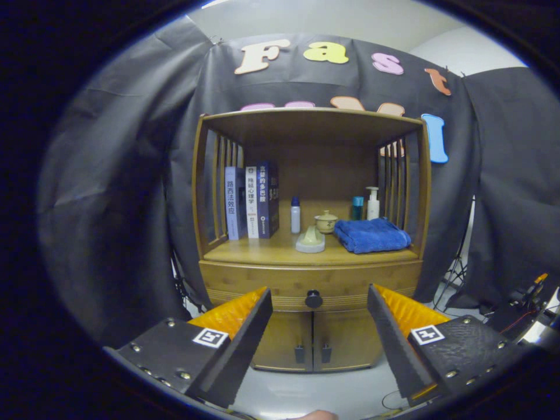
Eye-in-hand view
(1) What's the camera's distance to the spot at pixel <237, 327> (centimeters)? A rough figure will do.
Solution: Roughly 9 cm.
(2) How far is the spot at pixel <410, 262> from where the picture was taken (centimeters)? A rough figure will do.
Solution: Roughly 35 cm.
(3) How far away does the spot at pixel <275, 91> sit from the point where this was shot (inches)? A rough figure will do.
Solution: Roughly 26 in.
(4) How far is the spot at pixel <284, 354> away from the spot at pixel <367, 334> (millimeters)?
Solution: Roughly 269 mm.
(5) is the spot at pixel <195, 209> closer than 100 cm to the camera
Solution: Yes.
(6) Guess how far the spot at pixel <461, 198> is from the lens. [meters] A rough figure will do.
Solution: Roughly 0.68 m.
